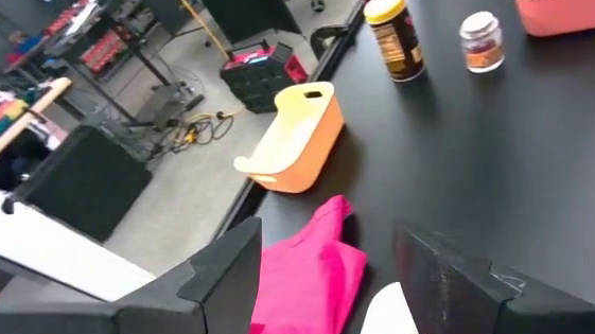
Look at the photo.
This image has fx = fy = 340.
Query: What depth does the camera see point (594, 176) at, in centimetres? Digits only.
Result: 27.9
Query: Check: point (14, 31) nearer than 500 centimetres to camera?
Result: Yep
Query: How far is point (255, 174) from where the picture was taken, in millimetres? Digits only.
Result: 421
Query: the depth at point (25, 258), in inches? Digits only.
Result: 42.1
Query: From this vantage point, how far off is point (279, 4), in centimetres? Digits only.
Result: 276.3
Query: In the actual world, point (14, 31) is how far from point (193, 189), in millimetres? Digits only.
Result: 2060
